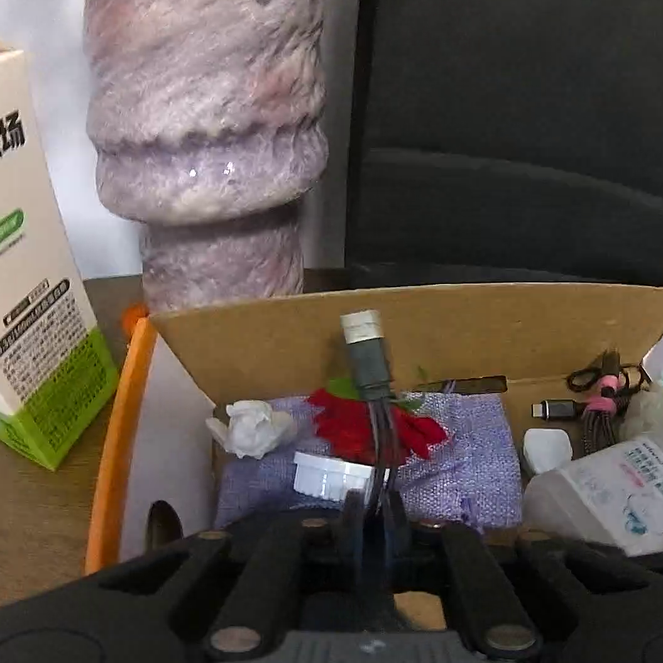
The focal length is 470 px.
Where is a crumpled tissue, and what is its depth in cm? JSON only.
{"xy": [252, 428], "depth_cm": 19.2}
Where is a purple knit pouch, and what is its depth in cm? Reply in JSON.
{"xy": [462, 463], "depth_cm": 19.6}
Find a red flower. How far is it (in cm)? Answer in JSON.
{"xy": [346, 422], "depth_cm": 19.9}
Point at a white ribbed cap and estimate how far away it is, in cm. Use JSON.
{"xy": [327, 477], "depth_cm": 17.7}
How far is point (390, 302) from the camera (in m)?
0.212
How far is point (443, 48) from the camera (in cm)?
16.2
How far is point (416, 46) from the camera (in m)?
0.161
